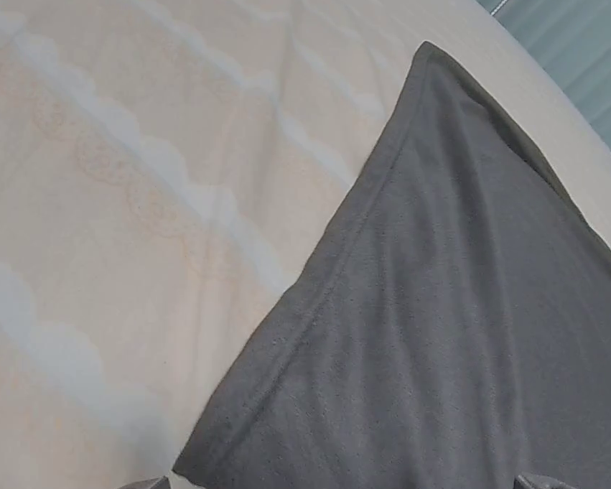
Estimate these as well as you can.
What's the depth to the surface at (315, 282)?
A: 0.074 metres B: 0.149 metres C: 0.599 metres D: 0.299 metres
B
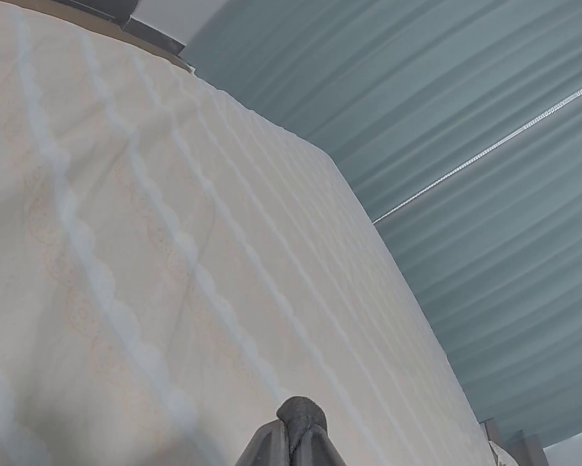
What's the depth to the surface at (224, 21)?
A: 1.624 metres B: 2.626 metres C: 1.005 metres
A
